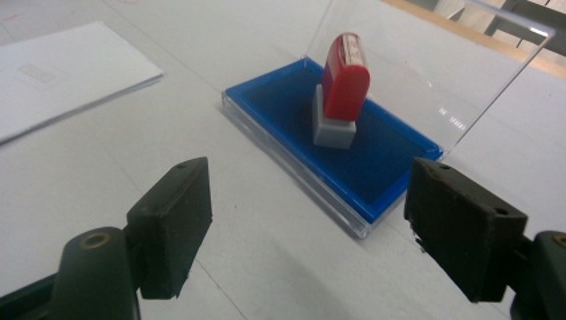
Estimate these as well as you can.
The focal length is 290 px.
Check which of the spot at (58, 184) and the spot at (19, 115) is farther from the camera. the spot at (19, 115)
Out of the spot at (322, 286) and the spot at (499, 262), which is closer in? the spot at (499, 262)
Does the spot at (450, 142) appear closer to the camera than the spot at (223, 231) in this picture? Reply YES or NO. NO
